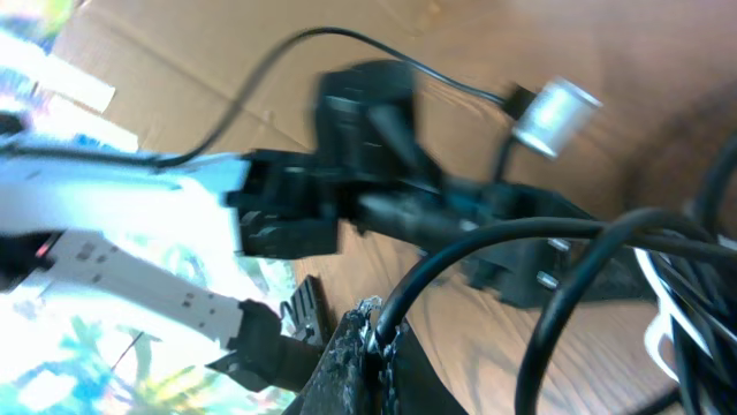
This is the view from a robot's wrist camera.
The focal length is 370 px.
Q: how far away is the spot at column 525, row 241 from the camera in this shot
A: 19.4 cm
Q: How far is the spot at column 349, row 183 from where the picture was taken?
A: 25.0 cm
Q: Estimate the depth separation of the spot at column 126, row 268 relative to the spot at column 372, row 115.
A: 14.6 cm
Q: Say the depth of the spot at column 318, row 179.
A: 25.1 cm
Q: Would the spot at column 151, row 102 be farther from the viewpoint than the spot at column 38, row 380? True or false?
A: False
